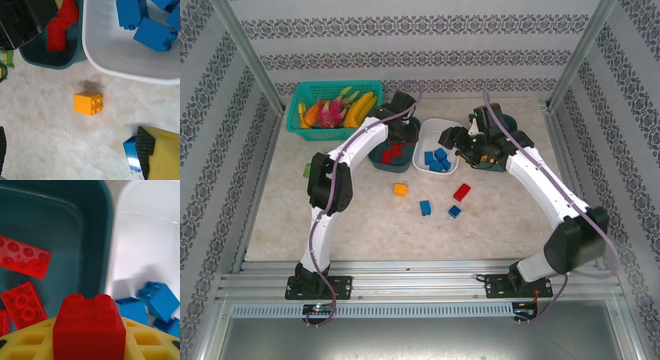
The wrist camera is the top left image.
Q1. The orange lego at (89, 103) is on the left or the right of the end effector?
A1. Right.

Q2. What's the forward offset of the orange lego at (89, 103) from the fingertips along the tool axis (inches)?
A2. 8 in.

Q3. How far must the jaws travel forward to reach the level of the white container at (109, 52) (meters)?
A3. 0.21 m.

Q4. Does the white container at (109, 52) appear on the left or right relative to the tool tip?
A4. Right.

